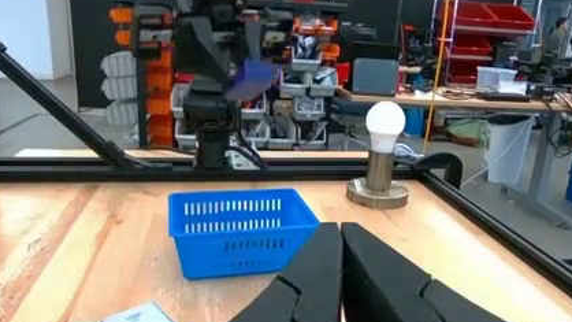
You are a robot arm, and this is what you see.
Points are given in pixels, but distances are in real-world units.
**Report the point-to-point distance between the point at column 6, row 210 and the point at column 330, row 144.**
About 206.3 centimeters apart.

**How far away from the viewer does the point at column 453, row 108 sit?**
Approximately 232.2 centimeters.

**Could you estimate how far the point at column 111, row 110 is from the camera?**
I'd estimate 266.4 centimeters.

**what is distance between the point at column 453, row 108 and the point at column 153, row 177**
My estimate is 196.5 centimeters.

